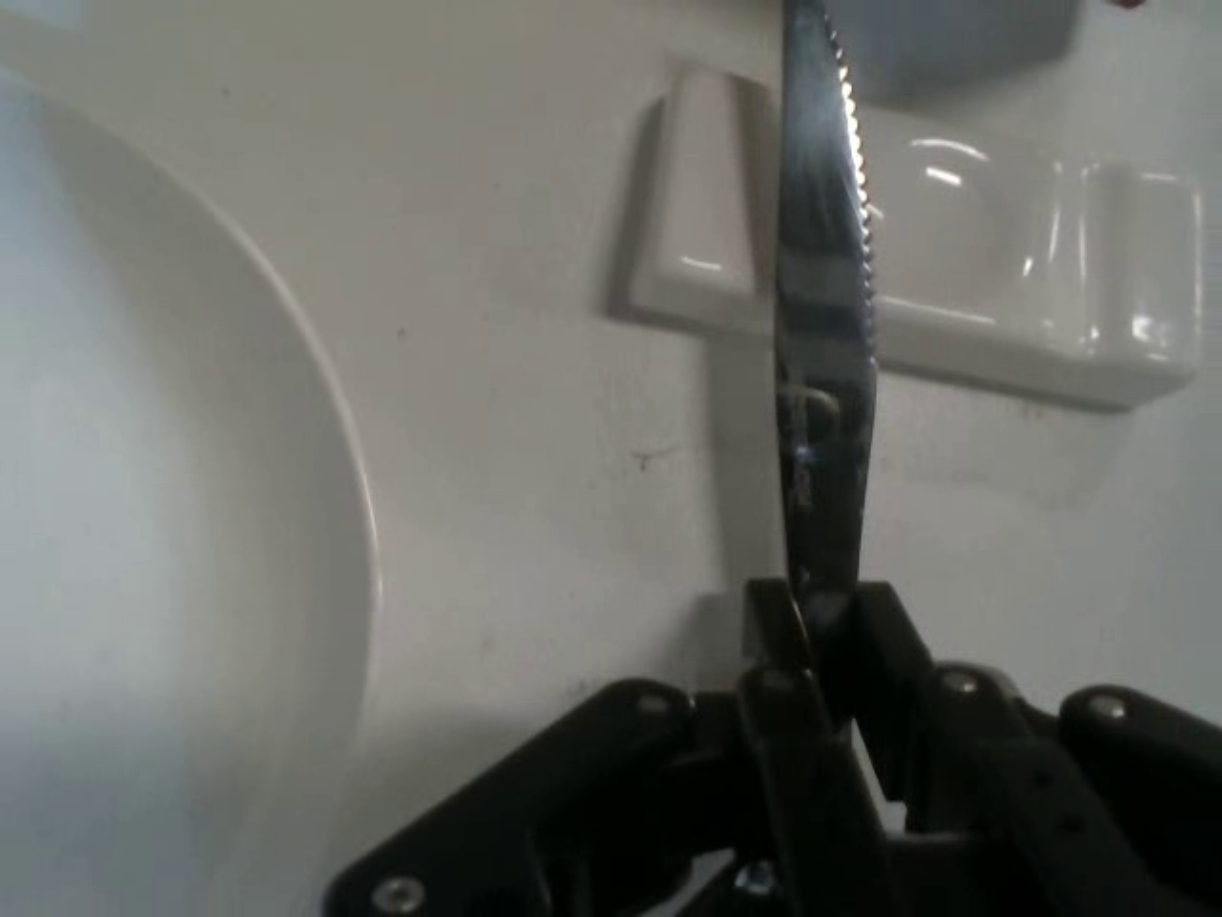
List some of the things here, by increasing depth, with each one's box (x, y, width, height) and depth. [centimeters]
white plate: [0, 78, 374, 839], 20.1 cm
white plate: [634, 71, 569, 336], 20.7 cm

